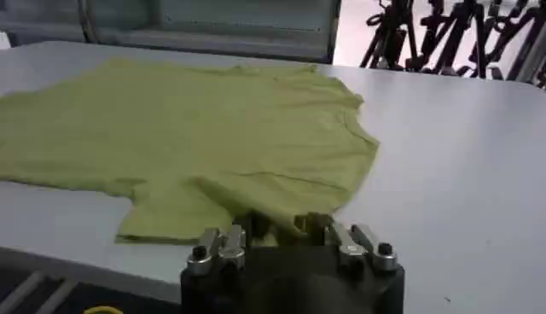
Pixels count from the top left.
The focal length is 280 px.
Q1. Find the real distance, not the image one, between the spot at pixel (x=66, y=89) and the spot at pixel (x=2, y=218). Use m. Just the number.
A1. 0.317

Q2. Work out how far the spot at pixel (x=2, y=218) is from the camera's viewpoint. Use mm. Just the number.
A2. 223

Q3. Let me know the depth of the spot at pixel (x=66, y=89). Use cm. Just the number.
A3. 46.1

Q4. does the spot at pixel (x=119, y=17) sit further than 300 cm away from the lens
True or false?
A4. false

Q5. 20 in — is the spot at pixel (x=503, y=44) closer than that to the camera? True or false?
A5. false

